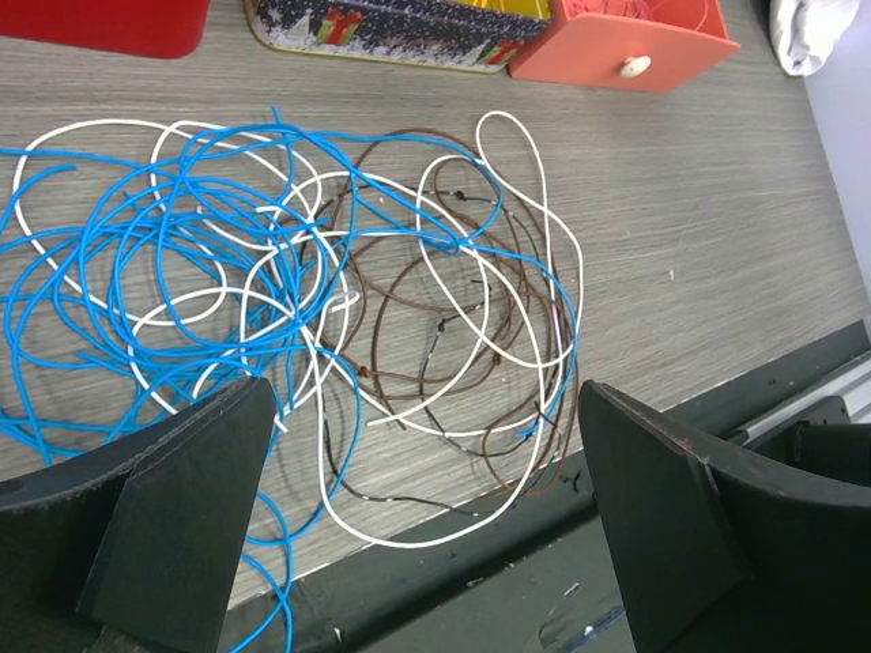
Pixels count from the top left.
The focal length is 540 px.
fingers to the white knob how far
Tell me briefly. Around 34.0 cm to the white knob.
